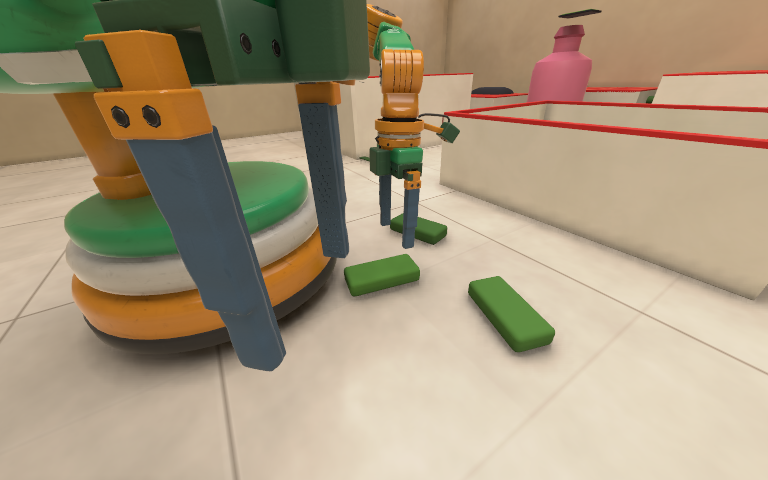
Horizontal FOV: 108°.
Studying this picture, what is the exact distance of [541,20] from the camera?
2.024 m

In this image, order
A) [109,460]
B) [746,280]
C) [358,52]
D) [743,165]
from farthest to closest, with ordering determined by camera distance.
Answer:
[746,280]
[743,165]
[109,460]
[358,52]

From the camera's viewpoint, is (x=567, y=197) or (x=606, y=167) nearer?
(x=606, y=167)

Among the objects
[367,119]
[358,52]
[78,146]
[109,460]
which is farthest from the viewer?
[78,146]

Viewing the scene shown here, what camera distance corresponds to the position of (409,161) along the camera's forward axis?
38.6cm

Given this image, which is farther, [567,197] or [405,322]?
[567,197]

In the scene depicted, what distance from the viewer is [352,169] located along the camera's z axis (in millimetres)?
1275

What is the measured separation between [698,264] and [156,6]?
786 mm

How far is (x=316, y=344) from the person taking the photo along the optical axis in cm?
42.9

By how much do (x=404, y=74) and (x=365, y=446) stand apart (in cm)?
43.6

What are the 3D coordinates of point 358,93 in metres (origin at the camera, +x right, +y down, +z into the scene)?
(-0.117, -0.673, 1.290)

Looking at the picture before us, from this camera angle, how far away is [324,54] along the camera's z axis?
3.49 inches

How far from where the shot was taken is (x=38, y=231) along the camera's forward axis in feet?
2.686

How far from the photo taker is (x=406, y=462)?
11.51 inches

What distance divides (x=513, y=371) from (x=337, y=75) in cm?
41.3

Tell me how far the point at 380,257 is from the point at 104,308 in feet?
1.466

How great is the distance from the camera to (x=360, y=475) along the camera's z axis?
0.932 feet

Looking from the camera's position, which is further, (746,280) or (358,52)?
(746,280)

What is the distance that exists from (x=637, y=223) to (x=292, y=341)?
2.313 ft

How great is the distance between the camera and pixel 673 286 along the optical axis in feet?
1.684

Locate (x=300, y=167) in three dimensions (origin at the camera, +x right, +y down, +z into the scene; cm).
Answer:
(-39.8, -34.6, 133.8)

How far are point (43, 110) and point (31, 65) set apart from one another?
2126 mm

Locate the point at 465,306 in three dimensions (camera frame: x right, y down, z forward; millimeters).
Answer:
(142, 116, 488)
